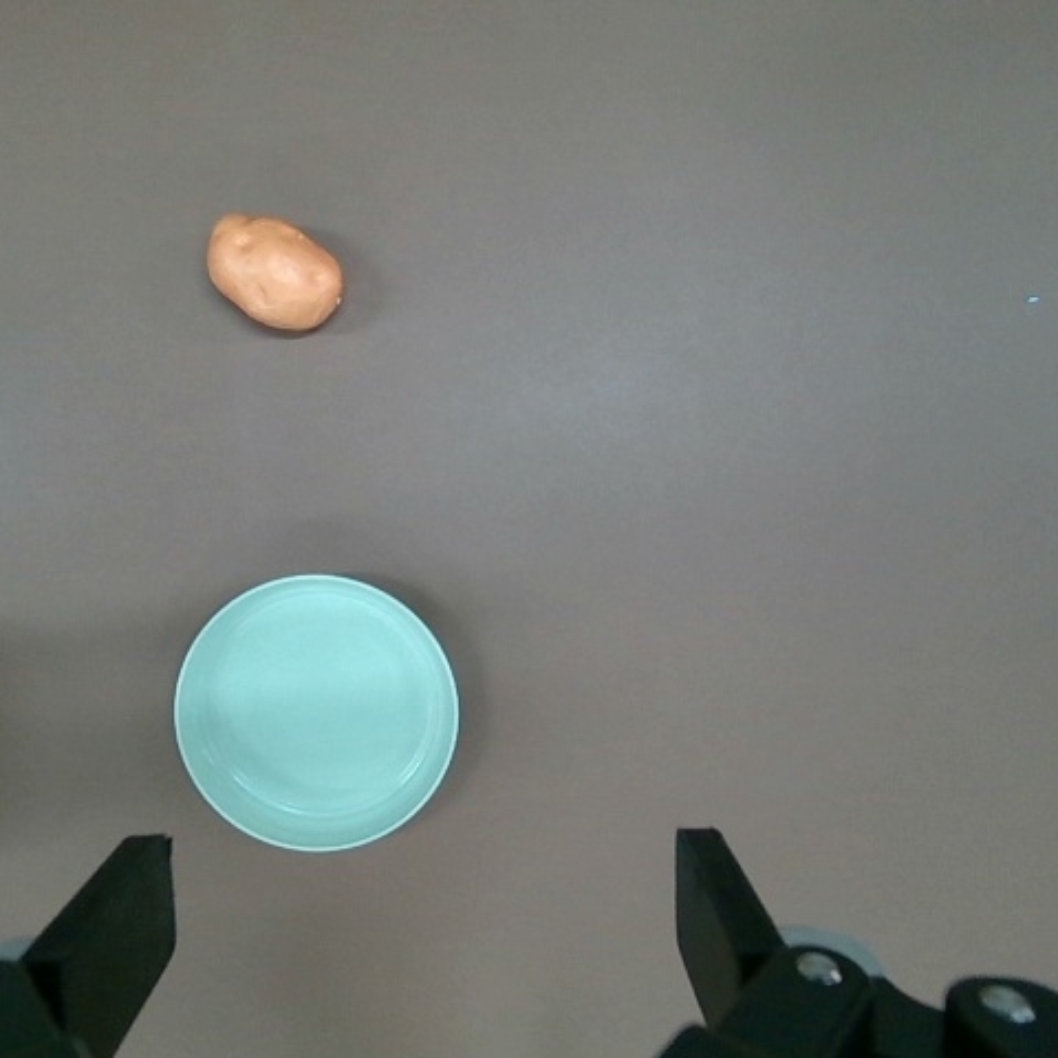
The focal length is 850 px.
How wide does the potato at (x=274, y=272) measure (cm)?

Approximately 6.5 cm.

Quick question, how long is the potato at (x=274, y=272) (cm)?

Approximately 9.1 cm.

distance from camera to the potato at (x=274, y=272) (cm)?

Approximately 54.5 cm.

